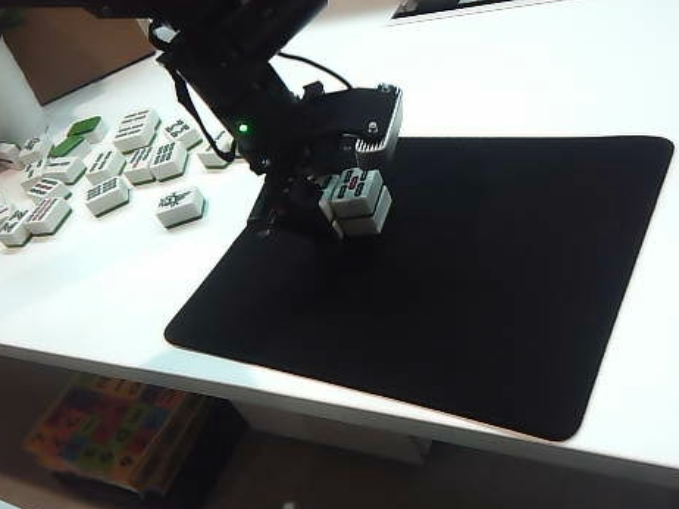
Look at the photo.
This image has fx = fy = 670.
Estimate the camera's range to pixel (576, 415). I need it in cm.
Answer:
39.1
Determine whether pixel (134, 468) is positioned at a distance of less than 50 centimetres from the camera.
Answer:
no
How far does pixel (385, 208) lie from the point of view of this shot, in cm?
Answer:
58.8
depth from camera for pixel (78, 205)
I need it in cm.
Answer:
83.8
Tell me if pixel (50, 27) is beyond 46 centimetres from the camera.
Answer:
yes
